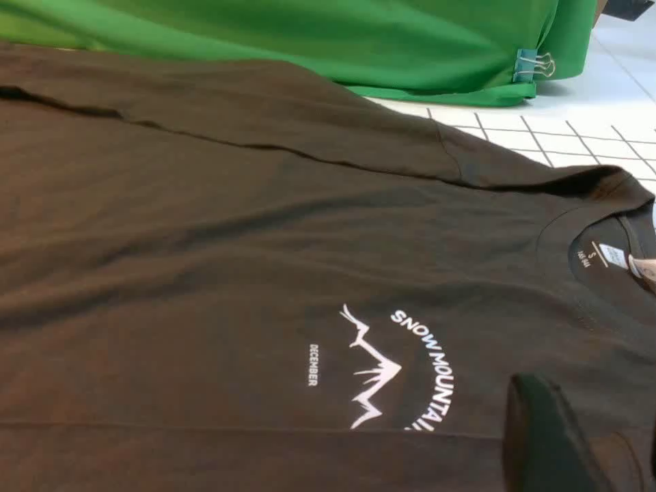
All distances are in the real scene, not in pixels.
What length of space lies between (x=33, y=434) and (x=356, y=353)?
0.457 feet

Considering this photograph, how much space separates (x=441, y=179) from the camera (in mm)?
442

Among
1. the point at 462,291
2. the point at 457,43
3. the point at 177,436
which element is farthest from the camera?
the point at 457,43

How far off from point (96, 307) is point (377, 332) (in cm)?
13.7

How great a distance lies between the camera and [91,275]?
32.4 cm

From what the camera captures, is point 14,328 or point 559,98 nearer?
point 14,328

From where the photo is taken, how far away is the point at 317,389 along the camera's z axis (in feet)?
0.921

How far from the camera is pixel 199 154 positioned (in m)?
0.441

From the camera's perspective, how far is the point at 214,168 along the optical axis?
1.395 ft

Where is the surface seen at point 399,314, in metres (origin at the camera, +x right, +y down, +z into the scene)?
(0.038, 0.036, 0.324)

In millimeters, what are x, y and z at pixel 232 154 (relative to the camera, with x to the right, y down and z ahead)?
(-66, -64, 444)

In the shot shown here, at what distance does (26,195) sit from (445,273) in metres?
0.252

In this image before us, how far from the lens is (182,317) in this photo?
309 millimetres

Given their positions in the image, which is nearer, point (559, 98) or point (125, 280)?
point (125, 280)

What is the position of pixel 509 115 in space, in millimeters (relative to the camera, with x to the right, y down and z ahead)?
(175, -127, 589)

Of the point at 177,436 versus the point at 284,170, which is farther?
the point at 284,170

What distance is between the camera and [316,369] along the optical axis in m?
0.290

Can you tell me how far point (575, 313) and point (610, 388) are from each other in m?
0.055

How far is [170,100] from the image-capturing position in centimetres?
49.8

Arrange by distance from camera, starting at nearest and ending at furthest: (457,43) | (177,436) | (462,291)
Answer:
(177,436) < (462,291) < (457,43)

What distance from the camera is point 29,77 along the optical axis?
19.90 inches

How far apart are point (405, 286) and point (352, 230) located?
62 millimetres

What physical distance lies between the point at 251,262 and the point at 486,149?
0.229 m
